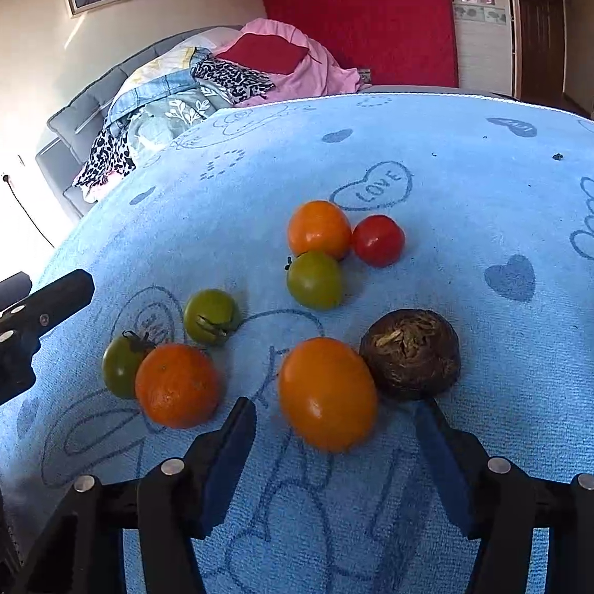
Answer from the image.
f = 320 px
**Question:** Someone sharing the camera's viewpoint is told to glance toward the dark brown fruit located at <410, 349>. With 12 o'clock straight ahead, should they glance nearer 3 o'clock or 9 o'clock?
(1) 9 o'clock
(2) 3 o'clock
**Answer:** 2

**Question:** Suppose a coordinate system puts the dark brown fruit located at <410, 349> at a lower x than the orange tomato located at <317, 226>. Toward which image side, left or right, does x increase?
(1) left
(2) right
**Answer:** 1

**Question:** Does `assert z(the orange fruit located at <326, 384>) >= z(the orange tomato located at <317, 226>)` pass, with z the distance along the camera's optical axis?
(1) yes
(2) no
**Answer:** 2

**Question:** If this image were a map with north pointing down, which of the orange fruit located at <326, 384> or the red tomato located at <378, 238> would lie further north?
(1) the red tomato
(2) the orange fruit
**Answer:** 2

